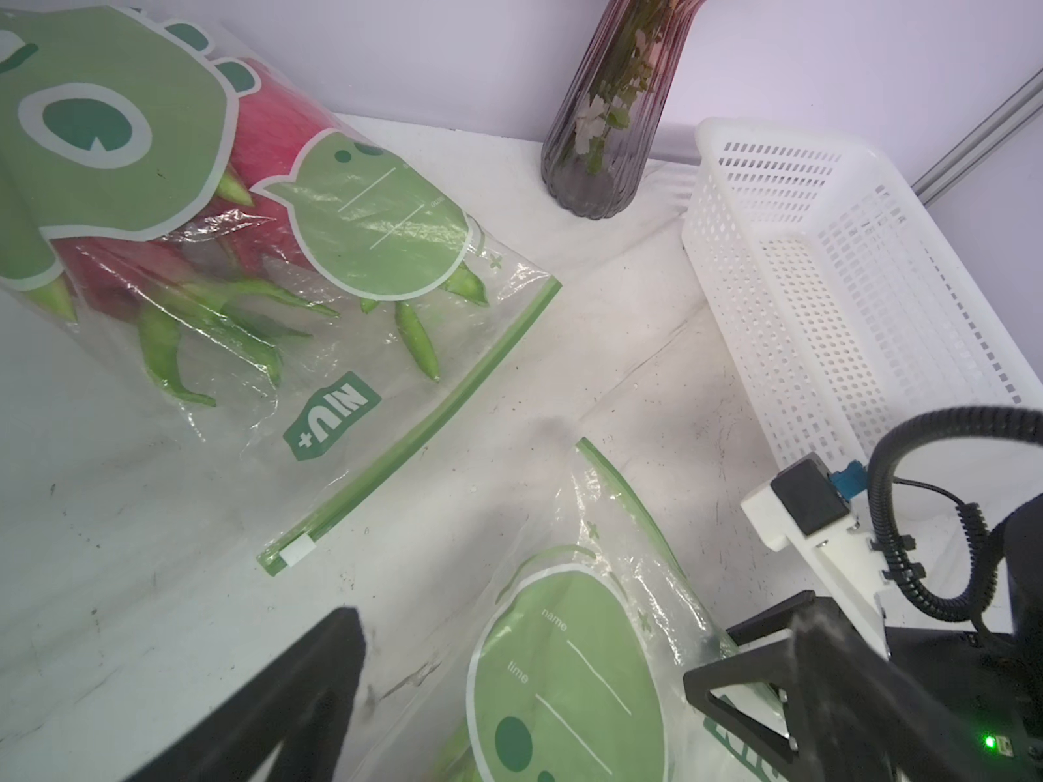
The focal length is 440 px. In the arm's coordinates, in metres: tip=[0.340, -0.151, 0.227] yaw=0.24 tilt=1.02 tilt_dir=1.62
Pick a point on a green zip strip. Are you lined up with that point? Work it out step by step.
Green zip strip: pixel (318, 522)
Going straight down, the gripper lands at: (496, 646)
Offset right in the image ≈ -0.095 m
Offset up in the image ≈ 0.053 m
Image right, in the arm's axes = (cos(yaw), sin(yaw)) = (cos(0.24), sin(0.24)) = (0.971, 0.238)
Image up, in the arm's axes = (-sin(yaw), cos(yaw)) = (-0.238, 0.971)
Move = offset right × image right + offset up × image up = -0.095 × (0.971, 0.238) + 0.053 × (-0.238, 0.971) = (-0.105, 0.029) m
New position = tip + move = (0.340, -0.151) + (-0.105, 0.029) = (0.235, -0.122) m
Length of the move = √((-0.105)² + 0.029²) = 0.109 m
Lined up (within 0.02 m)? 0.109 ≥ 0.02, so no
